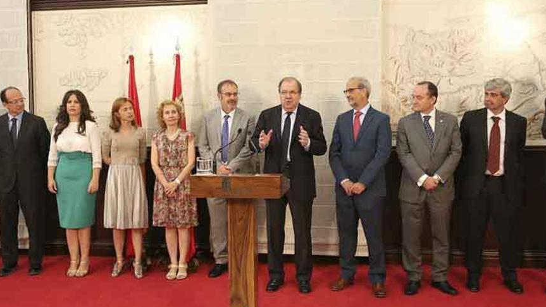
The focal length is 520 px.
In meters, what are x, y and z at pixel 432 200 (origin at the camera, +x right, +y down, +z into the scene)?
(1.19, 0.36, 3.91)

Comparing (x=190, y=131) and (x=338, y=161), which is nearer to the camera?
(x=338, y=161)

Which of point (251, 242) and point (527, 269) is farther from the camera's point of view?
point (527, 269)

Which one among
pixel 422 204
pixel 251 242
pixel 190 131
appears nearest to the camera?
pixel 251 242

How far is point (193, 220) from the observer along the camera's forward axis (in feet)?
14.3

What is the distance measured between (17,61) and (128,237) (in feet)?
6.74

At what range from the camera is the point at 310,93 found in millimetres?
4738

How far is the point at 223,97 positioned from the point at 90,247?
81.9 inches

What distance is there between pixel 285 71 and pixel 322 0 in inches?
28.0

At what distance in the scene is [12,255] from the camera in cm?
461

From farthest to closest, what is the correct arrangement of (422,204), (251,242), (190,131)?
(190,131) → (422,204) → (251,242)

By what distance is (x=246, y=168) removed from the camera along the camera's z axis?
444cm

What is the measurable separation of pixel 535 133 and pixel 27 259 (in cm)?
487

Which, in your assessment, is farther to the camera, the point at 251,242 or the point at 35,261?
the point at 35,261

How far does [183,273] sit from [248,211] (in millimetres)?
1921

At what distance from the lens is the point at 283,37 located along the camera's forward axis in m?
4.73

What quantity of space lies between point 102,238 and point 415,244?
302 centimetres

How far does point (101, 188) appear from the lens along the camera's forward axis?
16.9 ft

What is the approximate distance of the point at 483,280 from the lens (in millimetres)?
4208

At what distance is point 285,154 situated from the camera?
4.03m

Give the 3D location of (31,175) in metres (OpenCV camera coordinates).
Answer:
(-2.10, 0.19, 4.55)

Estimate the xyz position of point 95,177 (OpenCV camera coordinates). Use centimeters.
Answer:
(-150, 20, 441)

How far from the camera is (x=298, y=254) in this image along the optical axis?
160 inches
